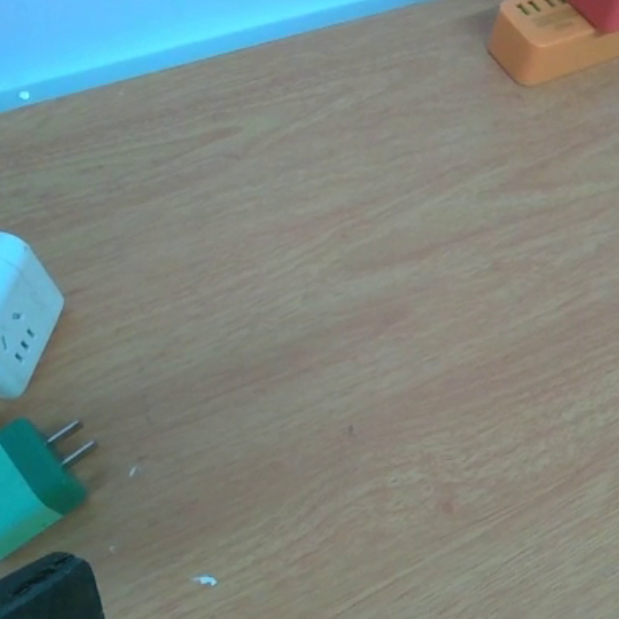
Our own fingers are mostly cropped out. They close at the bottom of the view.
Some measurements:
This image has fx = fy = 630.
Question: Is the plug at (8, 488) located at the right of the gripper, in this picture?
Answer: no

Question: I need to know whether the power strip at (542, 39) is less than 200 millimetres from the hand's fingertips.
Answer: no

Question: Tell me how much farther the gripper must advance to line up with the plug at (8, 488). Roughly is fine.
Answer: Approximately 5 inches.

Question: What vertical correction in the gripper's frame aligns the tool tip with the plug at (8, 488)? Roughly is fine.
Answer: Down: 3 inches.

